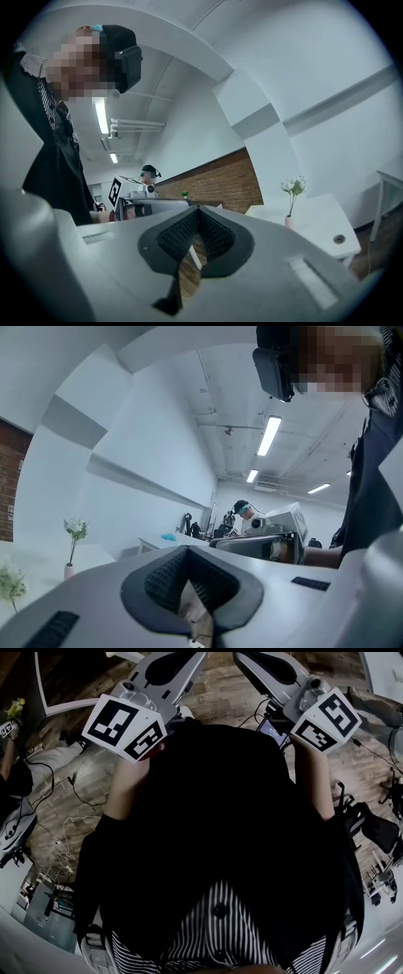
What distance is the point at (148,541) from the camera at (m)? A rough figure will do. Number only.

1.3

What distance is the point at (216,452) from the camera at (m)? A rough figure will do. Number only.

3.7

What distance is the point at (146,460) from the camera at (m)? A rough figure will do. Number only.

1.3

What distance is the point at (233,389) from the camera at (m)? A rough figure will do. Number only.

1.7

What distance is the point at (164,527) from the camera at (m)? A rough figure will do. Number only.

2.1

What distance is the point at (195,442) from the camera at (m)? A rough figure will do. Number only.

2.6

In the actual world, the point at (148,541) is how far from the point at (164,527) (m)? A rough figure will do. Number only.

0.9

